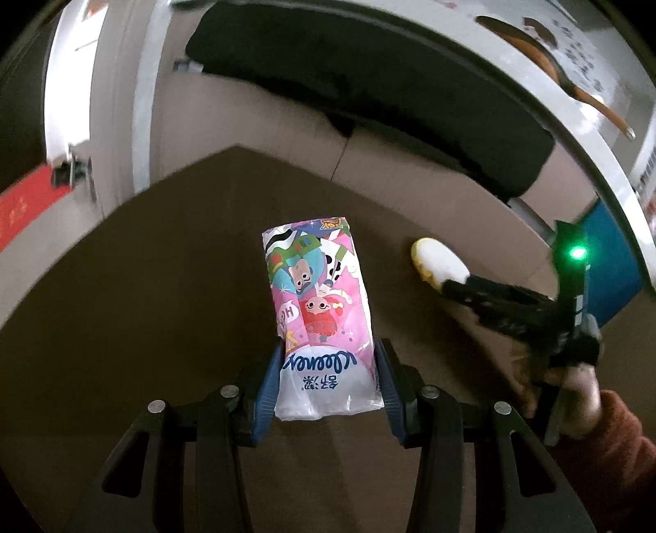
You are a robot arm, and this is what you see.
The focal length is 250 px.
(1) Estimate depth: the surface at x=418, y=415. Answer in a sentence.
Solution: Its depth is about 7.0 cm.
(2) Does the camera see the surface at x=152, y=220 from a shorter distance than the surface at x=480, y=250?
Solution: yes
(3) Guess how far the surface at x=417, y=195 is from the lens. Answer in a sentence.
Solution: The depth is 39.1 cm.
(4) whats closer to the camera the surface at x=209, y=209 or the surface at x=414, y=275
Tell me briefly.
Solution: Should be the surface at x=209, y=209.
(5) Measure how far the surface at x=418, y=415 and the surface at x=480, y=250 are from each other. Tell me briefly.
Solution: 43.2 cm
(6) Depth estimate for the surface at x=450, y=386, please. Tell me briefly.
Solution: Close to 19.5 cm.
